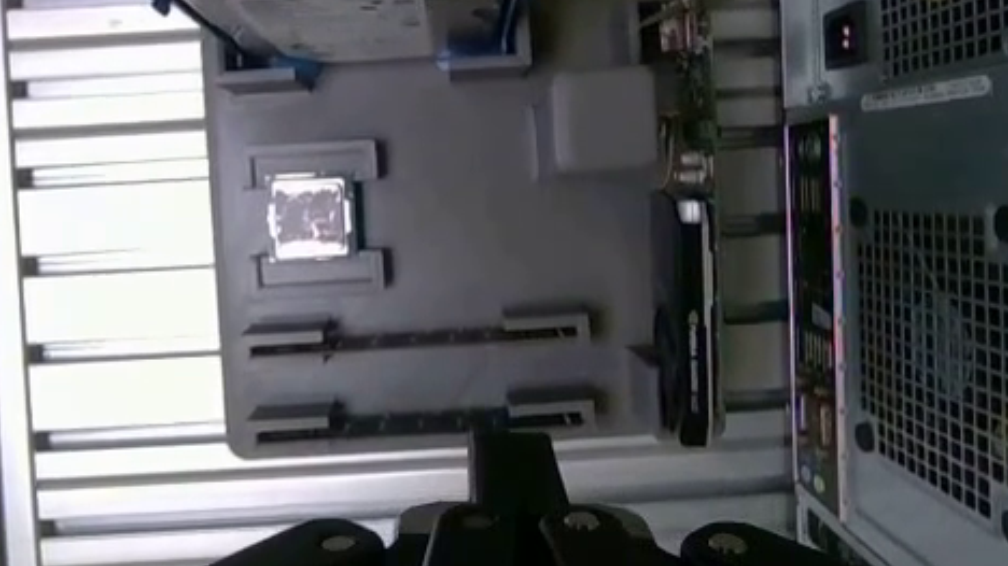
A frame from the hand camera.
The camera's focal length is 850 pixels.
A grasp on the square silver processor chip at [309, 207] requires a jaw opening of about 35mm.
